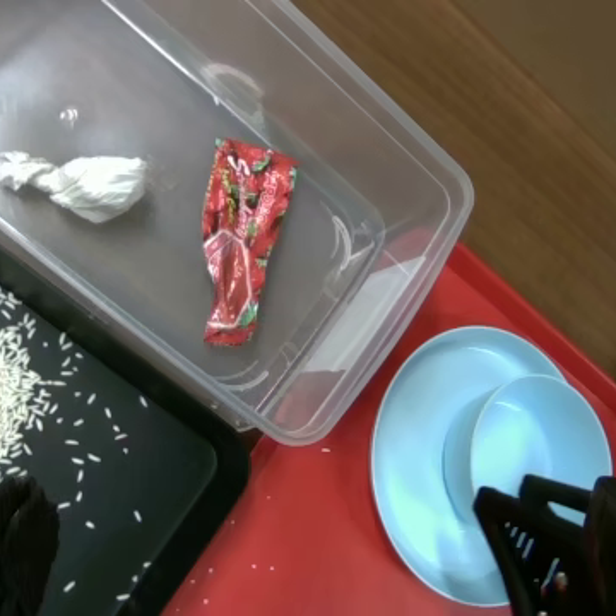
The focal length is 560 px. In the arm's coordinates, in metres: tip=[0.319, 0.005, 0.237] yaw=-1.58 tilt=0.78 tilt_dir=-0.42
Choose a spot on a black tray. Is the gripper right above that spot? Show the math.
Black tray: at (177, 479)
Going straight down, the gripper lands at: (157, 462)
Gap right in the picture ≈ 0.012 m
Gap up in the picture ≈ -0.010 m
Picture right, in the arm's axes = (cos(yaw), sin(yaw)) = (cos(-1.58), sin(-1.58)) = (-0.009, -1.000)
Picture up, in the arm's axes = (-sin(yaw), cos(yaw)) = (1.000, -0.009)
Move = gap right · picture right + gap up · picture up = 0.012 · (-0.009, -1.000) + (-0.010) · (1.000, -0.009) = (-0.010, -0.012) m
New position = tip + move = (0.319, 0.005) + (-0.010, -0.012) = (0.309, -0.007) m
Length of the move = √((-0.010)² + (-0.012)²) = 0.016 m
Lined up (within 0.02 m)? 0.016 < 0.02, so yes
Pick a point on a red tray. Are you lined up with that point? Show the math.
Red tray: at (298, 558)
Going straight down, the gripper lands at: (157, 462)
Gap right in the picture ≈ 0.088 m
Gap up in the picture ≈ -0.056 m
Picture right, in the arm's axes = (cos(yaw), sin(yaw)) = (cos(-1.58), sin(-1.58)) = (-0.009, -1.000)
Picture up, in the arm's axes = (-sin(yaw), cos(yaw)) = (1.000, -0.009)
Move = gap right · picture right + gap up · picture up = 0.088 · (-0.009, -1.000) + (-0.056) · (1.000, -0.009) = (-0.057, -0.087) m
New position = tip + move = (0.319, 0.005) + (-0.057, -0.087) = (0.262, -0.082) m
Length of the move = √((-0.057)² + (-0.087)²) = 0.104 m
Lined up (within 0.02 m)? 0.104 ≥ 0.02, so no
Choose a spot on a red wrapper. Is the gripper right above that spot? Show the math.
Red wrapper: at (254, 177)
Going straight down, the gripper lands at: (157, 462)
Gap right in the picture ≈ 0.045 m
Gap up in the picture ≈ 0.180 m
Picture right, in the arm's axes = (cos(yaw), sin(yaw)) = (cos(-1.58), sin(-1.58)) = (-0.009, -1.000)
Picture up, in the arm's axes = (-sin(yaw), cos(yaw)) = (1.000, -0.009)
Move = gap right · picture right + gap up · picture up = 0.045 · (-0.009, -1.000) + 0.180 · (1.000, -0.009) = (0.180, -0.047) m
New position = tip + move = (0.319, 0.005) + (0.180, -0.047) = (0.499, -0.042) m
Length of the move = √(0.180² + (-0.047)²) = 0.186 m
Lined up (within 0.02 m)? 0.186 ≥ 0.02, so no
